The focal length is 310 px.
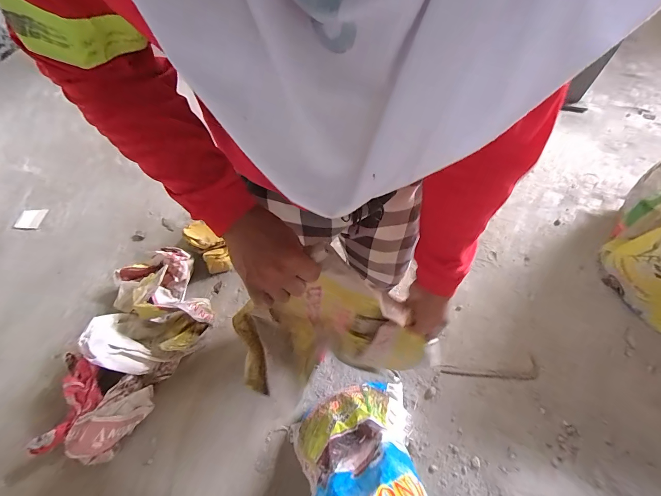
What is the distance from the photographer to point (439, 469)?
922 millimetres

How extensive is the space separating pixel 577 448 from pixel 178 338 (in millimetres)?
1275

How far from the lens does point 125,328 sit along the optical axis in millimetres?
1051

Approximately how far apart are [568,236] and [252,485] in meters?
1.489

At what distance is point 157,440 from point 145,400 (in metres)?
0.134

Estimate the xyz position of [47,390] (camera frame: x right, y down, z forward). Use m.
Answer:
(-1.009, 0.511, 1.107)

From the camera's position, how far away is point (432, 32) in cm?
16.5

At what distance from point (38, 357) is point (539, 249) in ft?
6.532

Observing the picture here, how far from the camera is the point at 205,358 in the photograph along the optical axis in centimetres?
112.4

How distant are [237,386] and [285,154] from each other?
3.481ft

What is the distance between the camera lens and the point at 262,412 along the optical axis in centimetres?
102.0

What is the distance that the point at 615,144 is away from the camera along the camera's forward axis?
5.166 feet

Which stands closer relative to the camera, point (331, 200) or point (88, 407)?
point (331, 200)

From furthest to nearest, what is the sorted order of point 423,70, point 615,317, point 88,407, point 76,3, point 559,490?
1. point 615,317
2. point 88,407
3. point 559,490
4. point 76,3
5. point 423,70

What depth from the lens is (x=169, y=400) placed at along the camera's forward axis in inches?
40.51

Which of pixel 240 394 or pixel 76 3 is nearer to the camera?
pixel 76 3

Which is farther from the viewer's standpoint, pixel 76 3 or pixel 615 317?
pixel 615 317

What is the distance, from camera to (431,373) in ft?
3.438

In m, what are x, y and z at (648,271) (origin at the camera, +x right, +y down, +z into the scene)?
(1.056, 0.079, 1.030)

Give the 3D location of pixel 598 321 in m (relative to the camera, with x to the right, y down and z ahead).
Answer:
(0.967, 0.266, 1.117)

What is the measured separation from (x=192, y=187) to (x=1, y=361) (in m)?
1.371

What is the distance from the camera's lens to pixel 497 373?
106.0cm

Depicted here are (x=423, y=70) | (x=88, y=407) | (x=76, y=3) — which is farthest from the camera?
(x=88, y=407)
